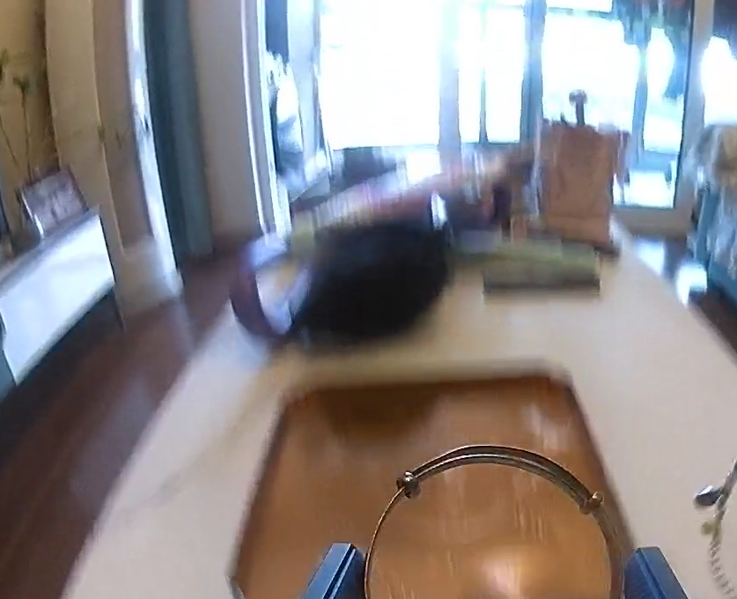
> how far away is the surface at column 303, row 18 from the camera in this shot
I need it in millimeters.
I'd estimate 3054 millimeters.
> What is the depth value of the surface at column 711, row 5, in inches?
Looks like 68.4 inches.
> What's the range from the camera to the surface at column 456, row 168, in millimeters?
691 millimeters.
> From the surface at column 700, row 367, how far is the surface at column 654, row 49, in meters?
About 2.476 meters apart.
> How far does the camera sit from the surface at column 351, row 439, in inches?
Around 17.0 inches.
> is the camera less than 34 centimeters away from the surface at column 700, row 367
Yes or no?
No
